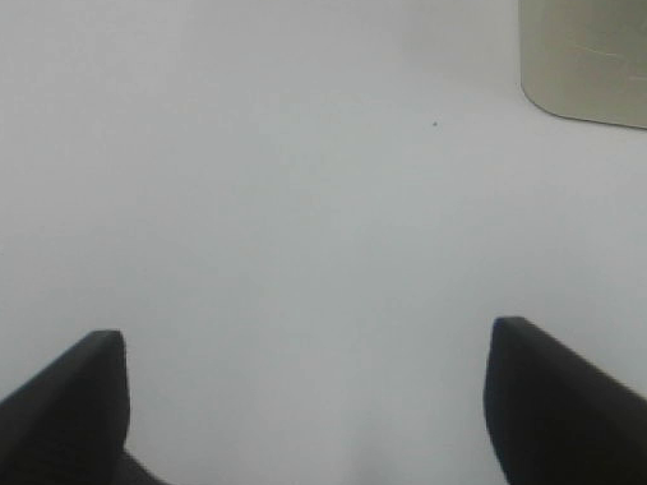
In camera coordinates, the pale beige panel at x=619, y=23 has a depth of 37 cm.
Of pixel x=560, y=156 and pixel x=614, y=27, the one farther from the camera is pixel x=560, y=156.
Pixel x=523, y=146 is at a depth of 44 cm.
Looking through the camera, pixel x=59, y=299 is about 36 cm away.
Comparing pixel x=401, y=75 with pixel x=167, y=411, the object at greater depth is pixel x=401, y=75.
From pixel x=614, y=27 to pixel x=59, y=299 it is 35 cm.
